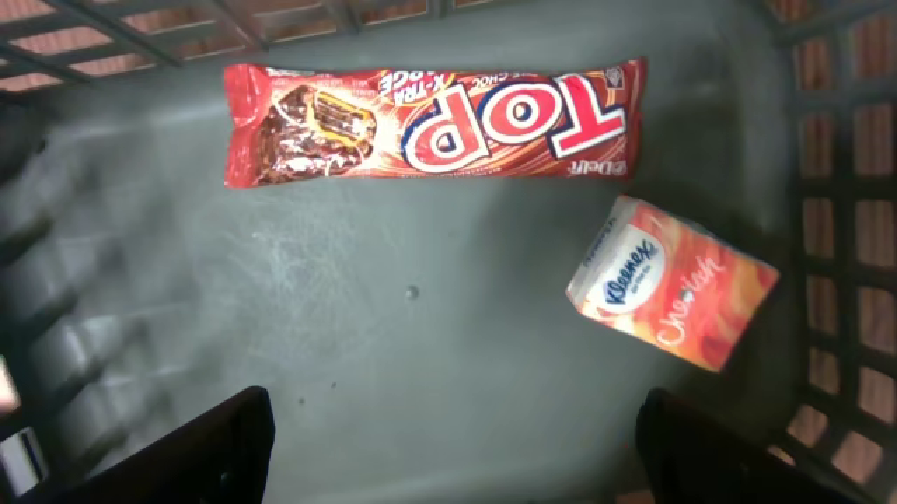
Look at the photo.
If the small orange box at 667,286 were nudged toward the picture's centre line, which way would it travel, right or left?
Left.

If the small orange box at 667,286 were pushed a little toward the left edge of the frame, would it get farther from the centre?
No.

